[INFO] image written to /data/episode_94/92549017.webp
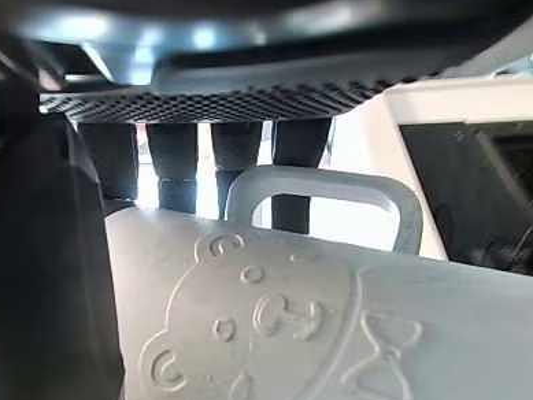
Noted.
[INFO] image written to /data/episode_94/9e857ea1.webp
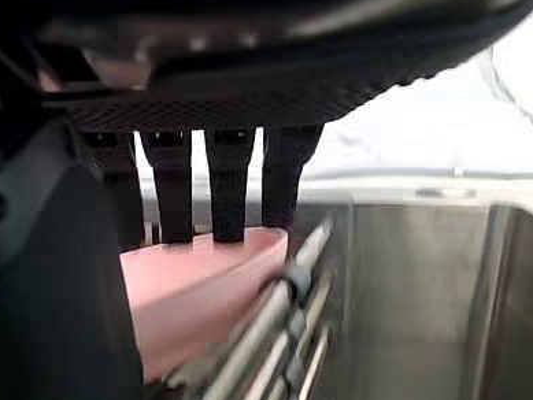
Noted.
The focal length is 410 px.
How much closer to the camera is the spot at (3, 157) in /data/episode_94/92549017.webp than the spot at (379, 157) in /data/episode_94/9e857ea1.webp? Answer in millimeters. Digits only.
310

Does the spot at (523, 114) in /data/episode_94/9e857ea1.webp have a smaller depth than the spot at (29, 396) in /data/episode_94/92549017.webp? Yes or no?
no

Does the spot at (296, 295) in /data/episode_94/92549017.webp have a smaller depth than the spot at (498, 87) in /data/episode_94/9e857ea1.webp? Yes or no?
yes

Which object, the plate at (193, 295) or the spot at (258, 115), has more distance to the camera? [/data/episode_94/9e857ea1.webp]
plate at (193, 295)

